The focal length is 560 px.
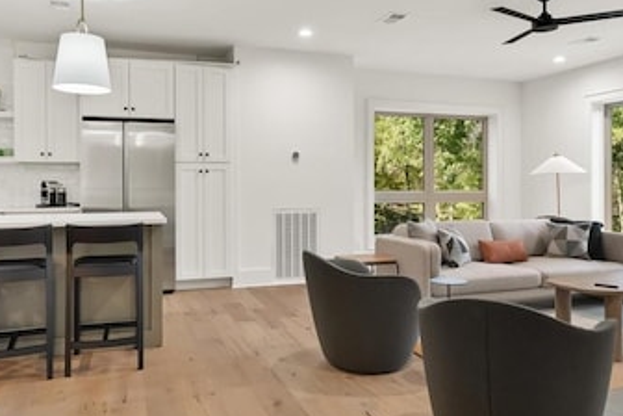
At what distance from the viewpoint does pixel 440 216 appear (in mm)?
7991

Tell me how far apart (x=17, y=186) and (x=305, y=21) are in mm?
3394

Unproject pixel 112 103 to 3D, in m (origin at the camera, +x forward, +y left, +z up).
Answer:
(5.53, 2.02, 1.06)

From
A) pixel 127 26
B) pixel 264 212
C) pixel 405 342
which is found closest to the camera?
pixel 405 342

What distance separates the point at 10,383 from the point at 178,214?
2735mm

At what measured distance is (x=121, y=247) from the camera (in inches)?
152

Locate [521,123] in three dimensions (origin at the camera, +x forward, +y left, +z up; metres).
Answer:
(8.20, -3.09, 1.26)

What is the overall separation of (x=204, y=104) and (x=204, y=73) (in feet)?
1.11

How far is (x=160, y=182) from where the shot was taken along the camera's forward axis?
5662mm

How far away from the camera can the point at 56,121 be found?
5507 millimetres

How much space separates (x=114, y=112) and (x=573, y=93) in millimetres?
5724

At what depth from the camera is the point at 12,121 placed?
18.4 feet

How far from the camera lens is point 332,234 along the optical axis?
6.55 metres

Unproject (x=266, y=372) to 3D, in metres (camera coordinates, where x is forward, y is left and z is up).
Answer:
(3.47, 0.28, -1.00)

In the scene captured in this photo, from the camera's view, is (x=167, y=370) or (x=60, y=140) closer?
(x=167, y=370)

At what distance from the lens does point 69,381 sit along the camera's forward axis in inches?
130

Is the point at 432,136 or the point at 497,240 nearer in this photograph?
the point at 497,240

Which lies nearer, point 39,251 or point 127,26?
point 39,251

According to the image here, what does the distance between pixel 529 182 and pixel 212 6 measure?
212 inches

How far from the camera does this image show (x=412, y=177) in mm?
7820

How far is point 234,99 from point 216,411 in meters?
3.82

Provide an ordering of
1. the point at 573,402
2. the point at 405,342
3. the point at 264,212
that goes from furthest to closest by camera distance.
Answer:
1. the point at 264,212
2. the point at 405,342
3. the point at 573,402

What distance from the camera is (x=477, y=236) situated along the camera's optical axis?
17.9 ft
